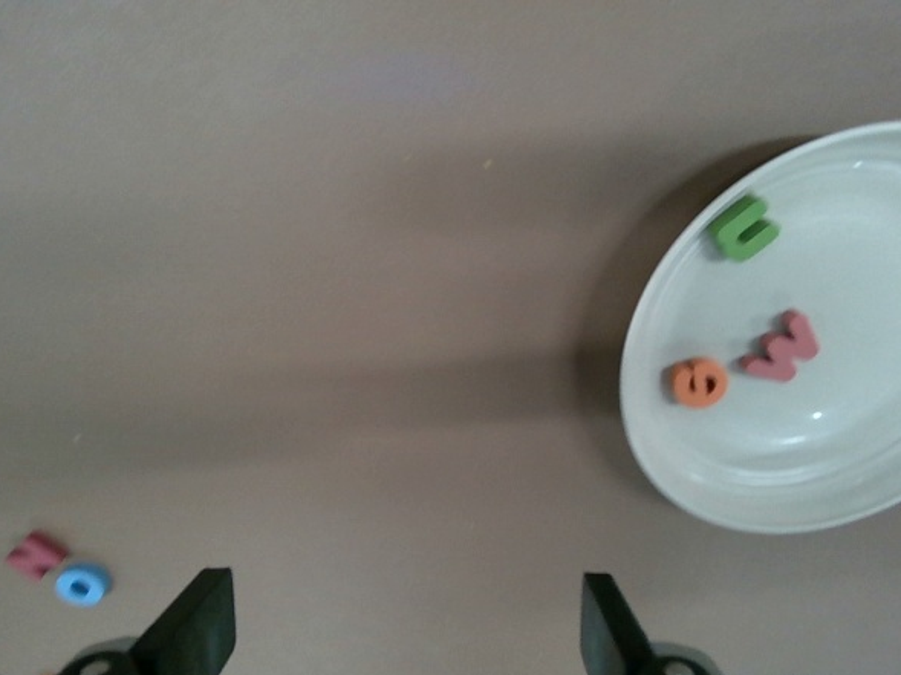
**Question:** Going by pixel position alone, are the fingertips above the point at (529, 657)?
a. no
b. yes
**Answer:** b

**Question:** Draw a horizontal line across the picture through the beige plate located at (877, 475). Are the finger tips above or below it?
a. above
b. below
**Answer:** b

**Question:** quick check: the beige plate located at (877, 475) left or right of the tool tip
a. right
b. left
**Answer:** a

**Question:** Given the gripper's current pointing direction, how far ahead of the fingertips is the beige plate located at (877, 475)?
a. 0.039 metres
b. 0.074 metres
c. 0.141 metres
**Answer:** c

